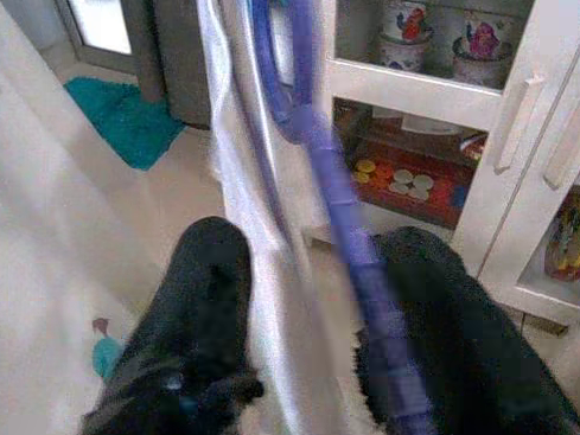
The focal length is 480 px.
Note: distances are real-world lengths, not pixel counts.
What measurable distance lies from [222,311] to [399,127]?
2.602ft

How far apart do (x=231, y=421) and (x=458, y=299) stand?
3.6cm

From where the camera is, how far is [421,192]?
0.93 meters

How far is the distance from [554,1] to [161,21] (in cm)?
84.2

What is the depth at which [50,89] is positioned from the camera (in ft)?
1.05

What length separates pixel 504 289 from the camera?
86.6 cm

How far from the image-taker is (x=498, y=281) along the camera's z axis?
2.821ft

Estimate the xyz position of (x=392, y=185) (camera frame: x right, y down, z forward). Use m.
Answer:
(0.200, -0.063, 0.956)

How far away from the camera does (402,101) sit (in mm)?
705

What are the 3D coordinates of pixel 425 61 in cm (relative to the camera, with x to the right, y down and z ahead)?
(20.2, -23.5, 71.8)

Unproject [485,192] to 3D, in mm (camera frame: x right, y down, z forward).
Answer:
(299, -38, 745)

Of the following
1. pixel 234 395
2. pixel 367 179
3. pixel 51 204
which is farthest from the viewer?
pixel 367 179

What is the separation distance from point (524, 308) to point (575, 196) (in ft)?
0.72

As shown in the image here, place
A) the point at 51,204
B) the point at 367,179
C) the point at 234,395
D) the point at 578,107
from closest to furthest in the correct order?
the point at 234,395 → the point at 51,204 → the point at 578,107 → the point at 367,179

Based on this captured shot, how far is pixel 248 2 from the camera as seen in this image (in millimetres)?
129

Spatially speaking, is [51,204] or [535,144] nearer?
[51,204]

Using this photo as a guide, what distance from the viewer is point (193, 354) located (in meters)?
0.07

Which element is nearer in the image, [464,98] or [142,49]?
[464,98]

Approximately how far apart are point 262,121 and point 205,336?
3.23 inches

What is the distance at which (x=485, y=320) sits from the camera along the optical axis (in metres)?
0.07

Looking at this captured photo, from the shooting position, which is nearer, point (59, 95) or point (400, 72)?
point (59, 95)

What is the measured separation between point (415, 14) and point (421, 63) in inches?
2.77

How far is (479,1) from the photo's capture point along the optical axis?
0.63 m
